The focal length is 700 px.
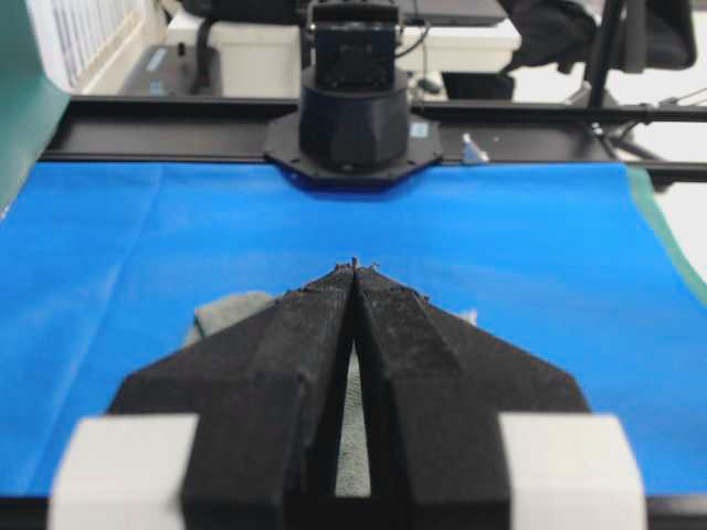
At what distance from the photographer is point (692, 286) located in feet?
2.095

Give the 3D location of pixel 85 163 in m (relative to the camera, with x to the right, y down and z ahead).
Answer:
(-0.307, -0.116, 0.844)

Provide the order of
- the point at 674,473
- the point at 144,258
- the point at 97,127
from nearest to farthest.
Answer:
the point at 674,473, the point at 144,258, the point at 97,127

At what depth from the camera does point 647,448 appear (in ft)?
1.499

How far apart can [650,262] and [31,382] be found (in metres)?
0.554

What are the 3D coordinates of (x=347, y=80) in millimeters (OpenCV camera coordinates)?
(7, -193, 752)

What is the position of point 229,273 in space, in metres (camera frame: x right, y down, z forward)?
(-0.102, 0.012, 0.641)

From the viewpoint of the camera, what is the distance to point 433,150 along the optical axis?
835mm

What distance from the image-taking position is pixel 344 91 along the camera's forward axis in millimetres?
756

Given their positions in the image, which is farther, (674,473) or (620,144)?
(620,144)

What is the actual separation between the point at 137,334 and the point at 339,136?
0.333 meters

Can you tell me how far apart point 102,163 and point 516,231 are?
19.20 inches

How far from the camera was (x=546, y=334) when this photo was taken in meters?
0.567

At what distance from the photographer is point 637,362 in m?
0.537

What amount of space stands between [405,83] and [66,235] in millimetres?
393

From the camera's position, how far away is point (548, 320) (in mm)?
585

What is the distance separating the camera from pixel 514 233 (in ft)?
2.358

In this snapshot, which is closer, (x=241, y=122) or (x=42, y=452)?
(x=42, y=452)

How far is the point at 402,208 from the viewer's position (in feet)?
2.499

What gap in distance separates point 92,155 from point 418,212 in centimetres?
40.1

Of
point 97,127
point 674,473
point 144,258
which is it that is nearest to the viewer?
point 674,473

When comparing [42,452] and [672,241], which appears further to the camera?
[672,241]

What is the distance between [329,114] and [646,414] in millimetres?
447
